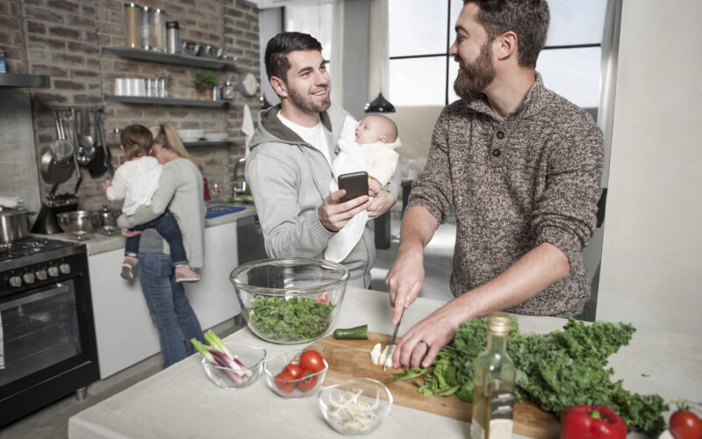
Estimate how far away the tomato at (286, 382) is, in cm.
104.0
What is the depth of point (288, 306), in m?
1.290
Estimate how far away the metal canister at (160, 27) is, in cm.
379.7
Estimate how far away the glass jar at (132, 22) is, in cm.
361.9
